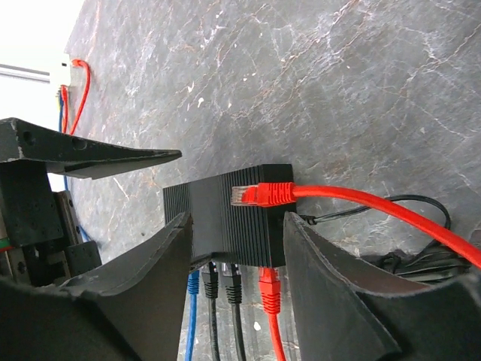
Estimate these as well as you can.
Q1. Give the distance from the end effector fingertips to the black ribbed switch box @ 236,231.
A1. Around 7.8 centimeters.

